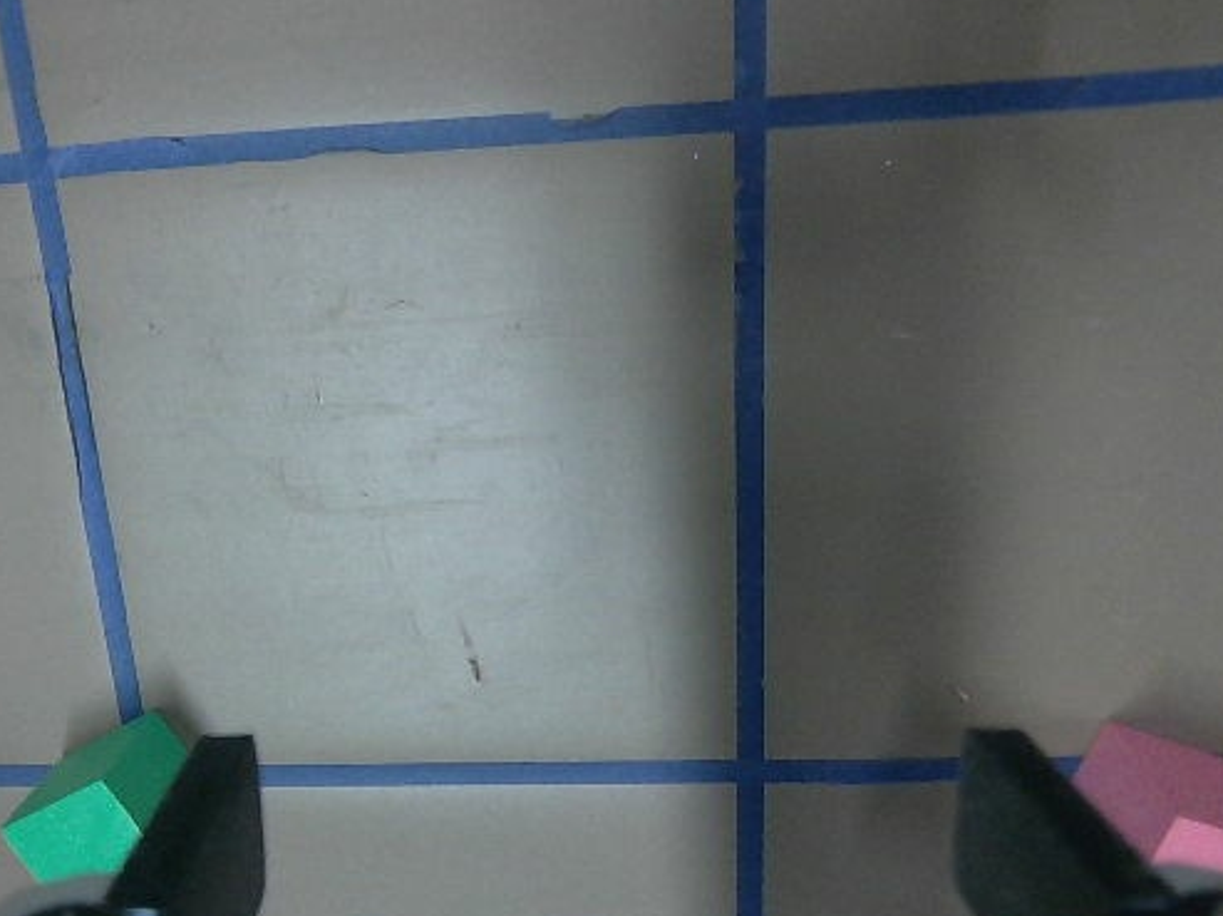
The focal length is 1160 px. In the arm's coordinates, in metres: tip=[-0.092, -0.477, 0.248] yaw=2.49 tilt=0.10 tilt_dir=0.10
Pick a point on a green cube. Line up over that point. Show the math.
Green cube: pixel (83, 822)
Where the gripper would land: (625, 387)
Offset right in the picture ≈ -0.190 m
Offset up in the picture ≈ -0.147 m
Picture right, in the arm's axes = (cos(yaw), sin(yaw)) = (cos(2.49), sin(2.49)) = (-0.795, 0.606)
Picture up, in the arm's axes = (-sin(yaw), cos(yaw)) = (-0.606, -0.795)
Move = offset right × picture right + offset up × picture up = -0.190 × (-0.795, 0.606) + (-0.147) × (-0.606, -0.795) = (0.240, 0.002) m
Target = tip + move = (-0.092, -0.477) + (0.240, 0.002) = (0.148, -0.475) m
Distance to move = √(0.240² + 0.002²) = 0.240 m
Already lined up (within 0.02 m)? 0.240 ≥ 0.02, so no
